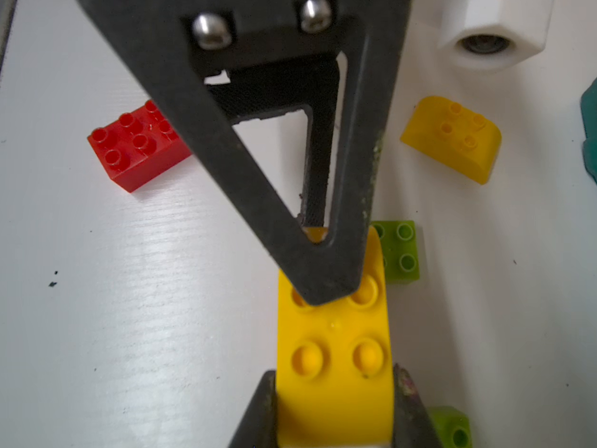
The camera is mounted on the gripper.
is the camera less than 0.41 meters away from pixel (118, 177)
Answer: yes
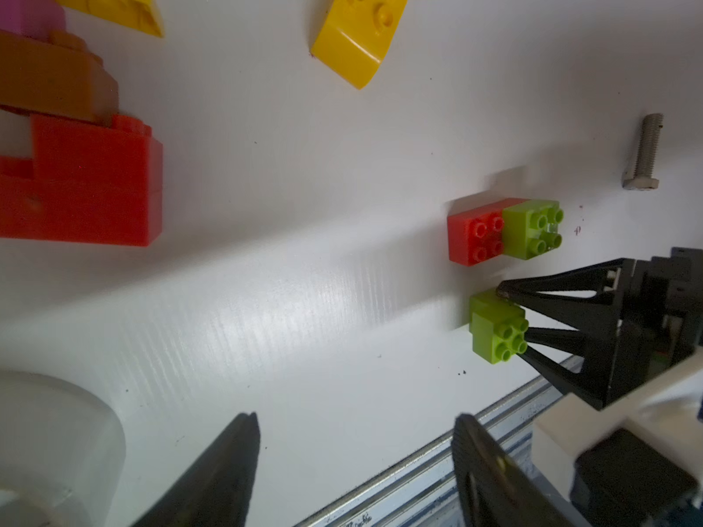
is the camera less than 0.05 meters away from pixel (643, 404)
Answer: no
